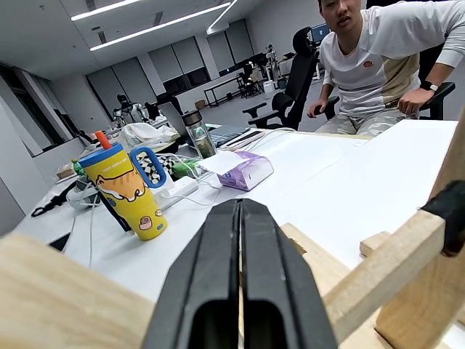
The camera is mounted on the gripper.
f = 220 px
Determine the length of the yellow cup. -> It comes to about 20.8 cm.
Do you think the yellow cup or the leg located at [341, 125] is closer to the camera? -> Pretty sure it's the yellow cup.
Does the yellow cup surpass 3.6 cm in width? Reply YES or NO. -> YES
